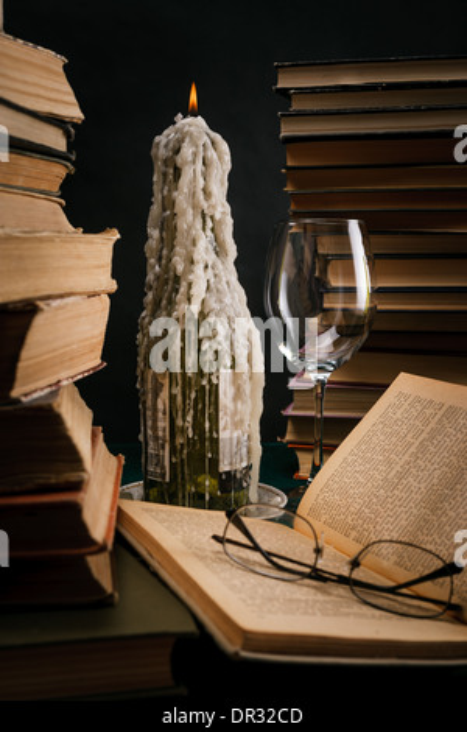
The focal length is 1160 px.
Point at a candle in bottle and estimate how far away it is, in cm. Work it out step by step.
Pixel: (204, 330)
Endpoints: (192, 87), (204, 505)
Apparent size = √((204 - 192)² + (505 - 87)²) = 418 px
True size ≈ 32.3 cm
Depth = focal length · true size / apparent size = 1160 · 32.3 / 418 = 89.6 cm
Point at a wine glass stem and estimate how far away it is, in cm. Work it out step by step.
Pixel: (318, 425)
Endpoints: (310, 480), (321, 379)
Apparent size = √((321 - 310)² + (480 - 379)²) = 102 px
True size ≈ 8.1 cm
Depth = focal length · true size / apparent size = 1160 · 8.1 / 102 = 92.1 cm
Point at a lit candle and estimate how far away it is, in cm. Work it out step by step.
Pixel: (201, 262)
Endpoints: (192, 87), (251, 499)
Apparent size = √((251 - 192)² + (499 - 87)²) = 416 px
True size ≈ 32.0 cm
Depth = focal length · true size / apparent size = 1160 · 32.0 / 416 = 89.2 cm
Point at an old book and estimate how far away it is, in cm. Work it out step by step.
Pixel: (371, 150)
Endpoints: (285, 151), (453, 148)
Apparent size = √((453 - 285)² + (151 - 148)²) = 168 px
True size ≈ 13.9 cm
Depth = focal length · true size / apparent size = 1160 · 13.9 / 168 = 96.0 cm
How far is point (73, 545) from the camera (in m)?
0.69
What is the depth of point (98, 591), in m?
0.69
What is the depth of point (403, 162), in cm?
96.4
